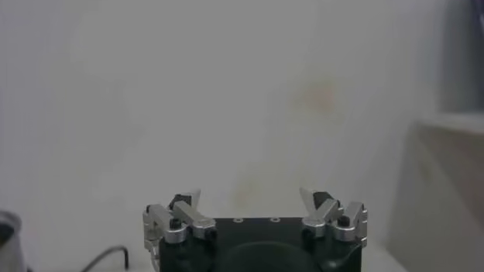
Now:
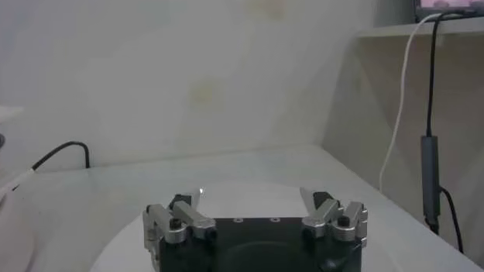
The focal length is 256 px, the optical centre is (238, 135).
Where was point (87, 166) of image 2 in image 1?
[126, 267]
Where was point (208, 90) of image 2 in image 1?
[251, 188]
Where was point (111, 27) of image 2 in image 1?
[156, 131]
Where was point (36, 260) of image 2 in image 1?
out of view
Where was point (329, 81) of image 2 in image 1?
[391, 173]
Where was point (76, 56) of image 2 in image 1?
[122, 159]
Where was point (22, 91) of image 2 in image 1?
[73, 193]
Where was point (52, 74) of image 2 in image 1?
[100, 176]
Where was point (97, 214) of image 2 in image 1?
out of view
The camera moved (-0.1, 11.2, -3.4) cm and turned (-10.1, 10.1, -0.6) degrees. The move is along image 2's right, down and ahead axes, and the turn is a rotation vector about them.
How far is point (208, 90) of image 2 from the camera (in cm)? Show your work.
Same point in image 1: (251, 188)
Lens distortion: small
Without the rotation = (251, 188) rotated by (10.1, -10.1, 0.6) degrees = (205, 142)
Disparity in y = 142 - 90 = 52 px
Pixels from centre = 142 - 135 = 7 px
Depth = (focal length * move down - pixels from centre * move ahead) / disparity = (256 * 11.2 - 7 * (-3.4)) / 52 = (2867.2 - (-23.8)) / 52 = 2891 / 52 = 55.6 cm
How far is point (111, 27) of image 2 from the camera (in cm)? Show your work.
Same point in image 1: (156, 131)
Lens distortion: small
Without the rotation = (156, 131) rotated by (10.1, -10.1, 0.6) degrees = (101, 82)
Disparity in y = 82 - 27 = 55 px
Pixels from centre = 82 - 135 = -53 px
Depth = (focal length * move down - pixels from centre * move ahead) / disparity = (256 * 11.2 - (-53) * (-3.4)) / 55 = (2867.2 - 180.2) / 55 = 2687 / 55 = 48.9 cm
